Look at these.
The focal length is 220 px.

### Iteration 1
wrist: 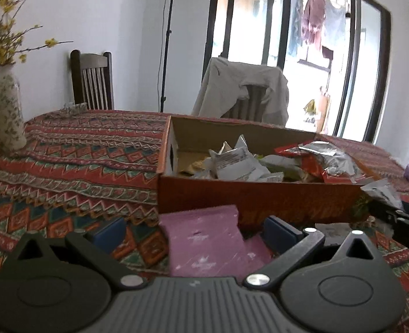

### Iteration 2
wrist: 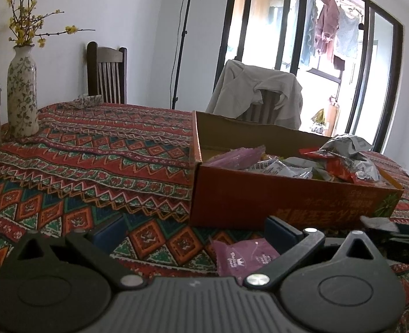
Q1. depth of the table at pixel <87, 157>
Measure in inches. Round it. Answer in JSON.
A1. {"estimate_in": 12}

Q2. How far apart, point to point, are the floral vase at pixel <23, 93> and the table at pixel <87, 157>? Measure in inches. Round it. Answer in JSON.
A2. {"estimate_in": 8}

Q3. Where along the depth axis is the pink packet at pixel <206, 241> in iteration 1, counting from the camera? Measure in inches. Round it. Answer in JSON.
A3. {"estimate_in": 7}

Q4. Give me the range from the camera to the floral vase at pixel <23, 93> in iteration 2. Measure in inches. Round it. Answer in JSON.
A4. {"estimate_in": 12}

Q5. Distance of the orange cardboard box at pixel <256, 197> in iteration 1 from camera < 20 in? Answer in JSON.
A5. {"estimate": true}

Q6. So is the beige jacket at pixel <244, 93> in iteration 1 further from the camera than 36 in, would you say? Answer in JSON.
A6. {"estimate": true}

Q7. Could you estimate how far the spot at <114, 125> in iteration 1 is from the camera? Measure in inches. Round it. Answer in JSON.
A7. {"estimate_in": 21}

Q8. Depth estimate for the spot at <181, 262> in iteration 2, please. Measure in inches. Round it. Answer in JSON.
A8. {"estimate_in": 7}

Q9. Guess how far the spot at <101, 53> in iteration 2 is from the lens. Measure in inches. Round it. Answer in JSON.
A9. {"estimate_in": 29}

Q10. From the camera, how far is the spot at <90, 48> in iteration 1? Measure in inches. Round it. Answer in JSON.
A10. {"estimate_in": 32}

